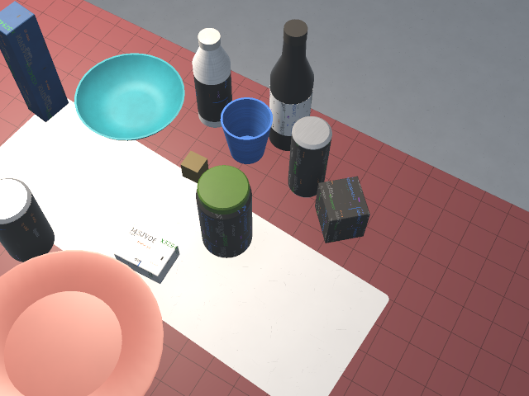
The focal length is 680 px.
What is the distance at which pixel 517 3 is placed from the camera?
2.06 meters

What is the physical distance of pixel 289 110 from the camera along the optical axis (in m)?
0.95

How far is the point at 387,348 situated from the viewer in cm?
88.2

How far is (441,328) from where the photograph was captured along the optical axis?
2.941ft

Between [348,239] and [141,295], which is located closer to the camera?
[141,295]

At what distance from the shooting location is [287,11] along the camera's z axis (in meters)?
2.04

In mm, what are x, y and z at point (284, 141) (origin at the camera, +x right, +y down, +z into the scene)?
(30, -84, 1012)

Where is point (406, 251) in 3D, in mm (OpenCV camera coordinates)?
(198, 75, 952)

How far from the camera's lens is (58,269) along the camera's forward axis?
91.9 cm

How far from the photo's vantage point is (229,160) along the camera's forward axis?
1.02m

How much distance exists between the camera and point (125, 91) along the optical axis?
3.547ft

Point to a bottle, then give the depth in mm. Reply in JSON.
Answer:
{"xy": [212, 77], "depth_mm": 950}

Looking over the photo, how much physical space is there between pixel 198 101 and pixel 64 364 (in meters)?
0.42

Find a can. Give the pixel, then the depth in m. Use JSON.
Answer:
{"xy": [22, 222], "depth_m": 0.849}

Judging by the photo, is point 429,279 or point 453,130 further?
point 453,130

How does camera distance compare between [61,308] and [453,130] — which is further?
[453,130]

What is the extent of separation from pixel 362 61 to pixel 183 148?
3.431 ft

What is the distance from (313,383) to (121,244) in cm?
31.3

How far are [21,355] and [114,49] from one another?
522mm
